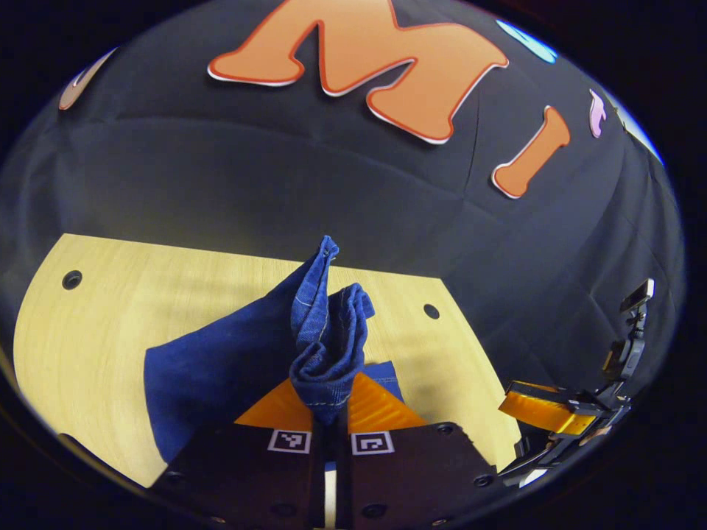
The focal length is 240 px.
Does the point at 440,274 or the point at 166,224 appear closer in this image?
the point at 166,224

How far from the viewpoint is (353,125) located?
0.301 meters

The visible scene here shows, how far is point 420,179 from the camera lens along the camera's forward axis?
412mm

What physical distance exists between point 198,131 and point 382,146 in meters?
0.298

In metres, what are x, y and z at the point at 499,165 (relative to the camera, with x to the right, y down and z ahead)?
(0.315, -0.239, 0.387)

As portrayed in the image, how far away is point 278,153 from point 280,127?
0.171ft

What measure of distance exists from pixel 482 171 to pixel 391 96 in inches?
10.19

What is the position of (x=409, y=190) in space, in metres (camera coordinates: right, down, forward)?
(0.111, -0.165, 0.430)

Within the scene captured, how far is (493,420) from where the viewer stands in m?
0.414

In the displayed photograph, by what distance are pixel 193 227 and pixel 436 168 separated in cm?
51.7

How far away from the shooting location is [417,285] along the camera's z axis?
0.718 m

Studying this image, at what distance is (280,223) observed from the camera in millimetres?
467

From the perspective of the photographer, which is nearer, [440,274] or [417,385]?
[417,385]

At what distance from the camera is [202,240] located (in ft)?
1.513

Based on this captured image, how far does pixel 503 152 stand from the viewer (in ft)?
1.177

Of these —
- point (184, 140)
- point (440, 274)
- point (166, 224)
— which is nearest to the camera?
point (184, 140)

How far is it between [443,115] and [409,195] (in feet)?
0.645

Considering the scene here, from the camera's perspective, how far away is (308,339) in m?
0.111

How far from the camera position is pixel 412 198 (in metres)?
0.450

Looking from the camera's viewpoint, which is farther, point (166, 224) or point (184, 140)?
point (166, 224)

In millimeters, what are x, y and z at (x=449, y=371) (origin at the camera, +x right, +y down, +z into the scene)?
(251, 302, 507)

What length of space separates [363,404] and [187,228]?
523 mm

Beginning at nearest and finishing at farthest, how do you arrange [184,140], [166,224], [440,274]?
1. [184,140]
2. [166,224]
3. [440,274]
